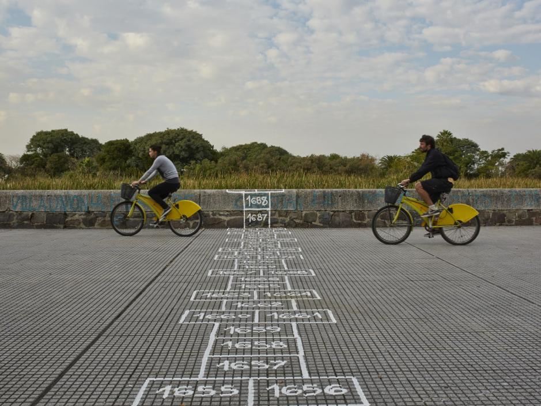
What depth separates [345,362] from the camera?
3539mm

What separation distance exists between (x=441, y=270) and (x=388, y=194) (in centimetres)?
262

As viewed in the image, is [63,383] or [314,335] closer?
[63,383]

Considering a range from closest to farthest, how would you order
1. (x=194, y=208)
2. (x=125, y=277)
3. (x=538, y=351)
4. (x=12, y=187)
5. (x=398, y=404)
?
(x=398, y=404), (x=538, y=351), (x=125, y=277), (x=194, y=208), (x=12, y=187)

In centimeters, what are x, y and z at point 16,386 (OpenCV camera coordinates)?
(-151, 109, 317)

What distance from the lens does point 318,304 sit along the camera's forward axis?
16.6ft

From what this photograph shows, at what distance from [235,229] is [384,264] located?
16.1 feet

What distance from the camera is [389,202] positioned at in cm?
920

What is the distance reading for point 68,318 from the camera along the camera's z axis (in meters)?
4.61

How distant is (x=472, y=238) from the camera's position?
30.4ft

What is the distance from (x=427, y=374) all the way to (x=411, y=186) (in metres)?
10.5

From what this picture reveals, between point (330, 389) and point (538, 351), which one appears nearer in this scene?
point (330, 389)

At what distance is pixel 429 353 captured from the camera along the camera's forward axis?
12.2 feet

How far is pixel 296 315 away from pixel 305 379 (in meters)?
1.45

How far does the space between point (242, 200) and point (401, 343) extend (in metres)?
8.10

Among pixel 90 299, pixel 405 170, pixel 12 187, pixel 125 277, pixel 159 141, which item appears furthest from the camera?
pixel 159 141

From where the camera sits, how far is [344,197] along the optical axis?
38.7 ft

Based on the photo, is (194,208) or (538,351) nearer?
(538,351)

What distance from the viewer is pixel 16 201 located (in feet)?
38.6

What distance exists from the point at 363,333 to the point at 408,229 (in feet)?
17.9

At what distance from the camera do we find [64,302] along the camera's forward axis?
16.9 ft

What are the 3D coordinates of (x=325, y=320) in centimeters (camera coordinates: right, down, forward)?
(47, 100, 453)

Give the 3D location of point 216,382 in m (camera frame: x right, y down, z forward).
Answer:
(-0.33, 1.08, 3.21)
